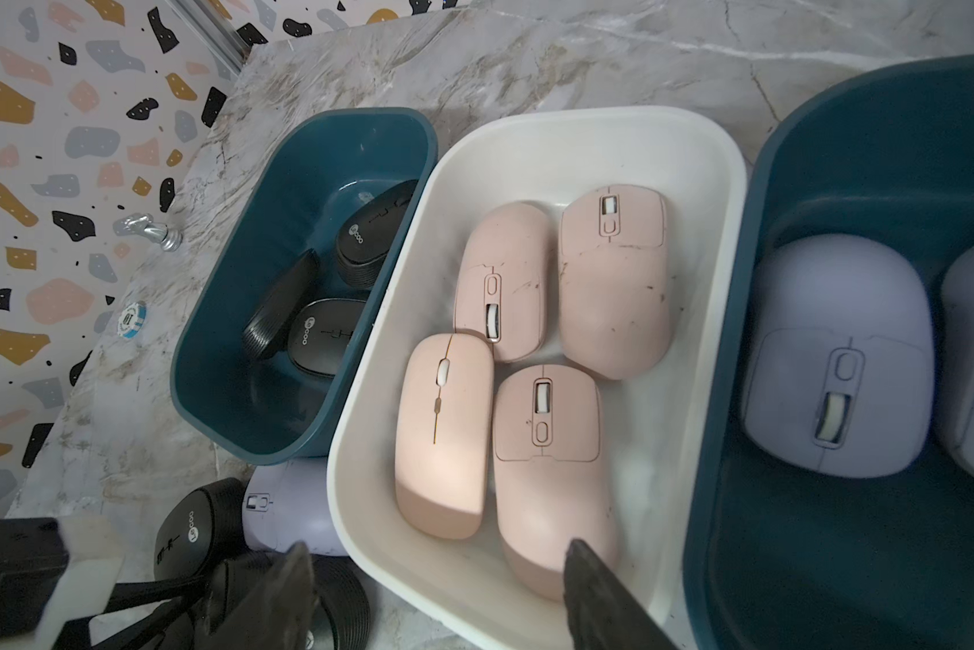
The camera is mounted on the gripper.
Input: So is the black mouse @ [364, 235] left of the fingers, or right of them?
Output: Left.
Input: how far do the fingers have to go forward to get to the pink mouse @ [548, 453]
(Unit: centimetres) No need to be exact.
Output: 8 cm.
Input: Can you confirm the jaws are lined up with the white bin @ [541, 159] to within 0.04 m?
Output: No.
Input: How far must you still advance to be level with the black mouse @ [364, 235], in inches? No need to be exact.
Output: 9 in.
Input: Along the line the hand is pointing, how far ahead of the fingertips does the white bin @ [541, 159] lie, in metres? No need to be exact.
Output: 0.20 m.
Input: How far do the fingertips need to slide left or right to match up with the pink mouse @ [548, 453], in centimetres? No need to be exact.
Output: Right 5 cm.
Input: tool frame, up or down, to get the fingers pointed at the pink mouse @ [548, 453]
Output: Down.
